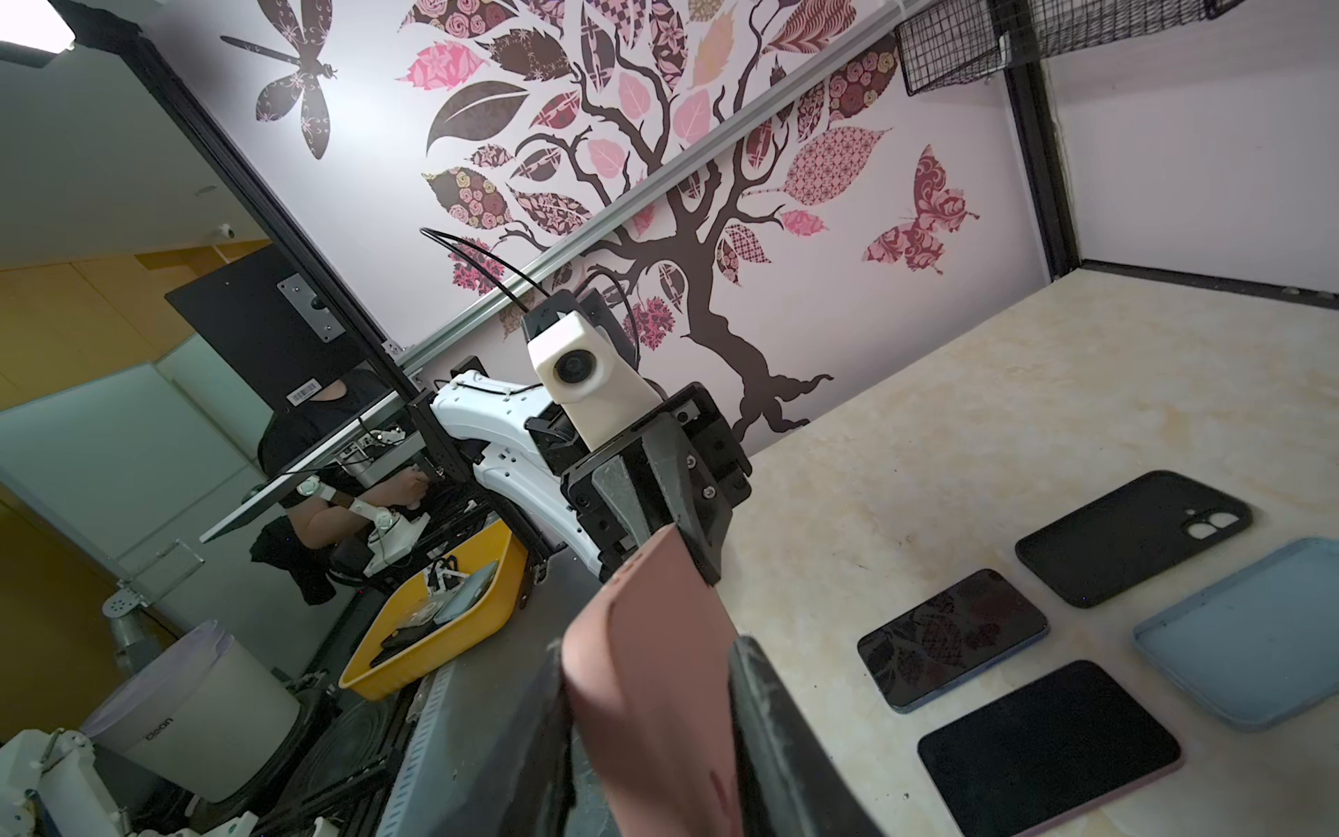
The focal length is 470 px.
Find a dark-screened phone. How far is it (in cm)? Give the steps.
Pixel: (952, 637)
Edges: (874, 680), (1024, 596)
Span in pixels = sqrt((1024 - 874)^2 + (680 - 596)^2) = 172 px
True span ≈ 14.6 cm
Distance from the camera = focal length * true span / span in pixels = 470 * 14.6 / 172 = 39.9 cm
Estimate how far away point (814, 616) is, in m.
0.508
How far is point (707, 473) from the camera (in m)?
0.257
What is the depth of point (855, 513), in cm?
58.7
